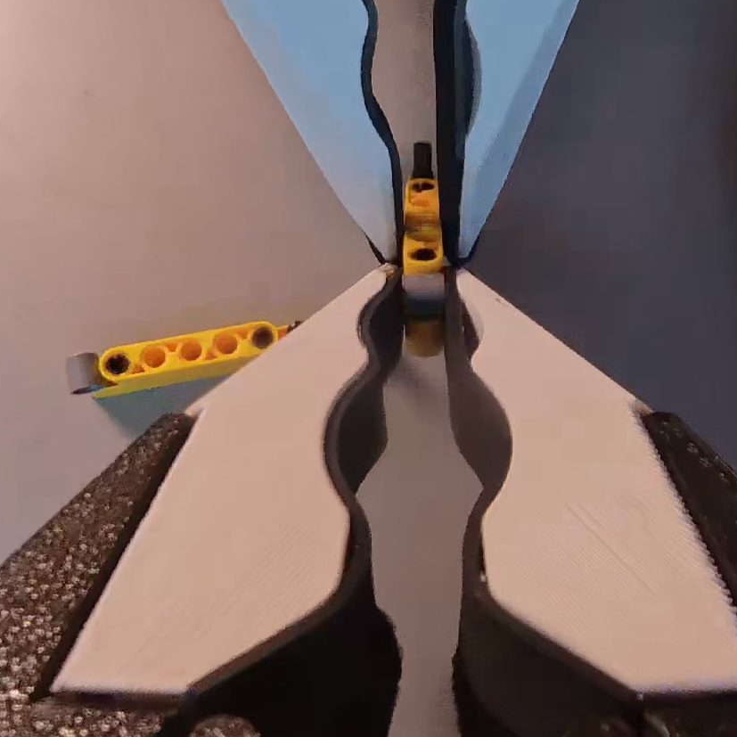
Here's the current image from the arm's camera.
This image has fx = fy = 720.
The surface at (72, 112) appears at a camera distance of 19.4 cm.
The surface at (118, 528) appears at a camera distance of 8.2 cm.
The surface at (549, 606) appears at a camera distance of 7.1 cm.
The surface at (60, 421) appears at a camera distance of 17.9 cm.
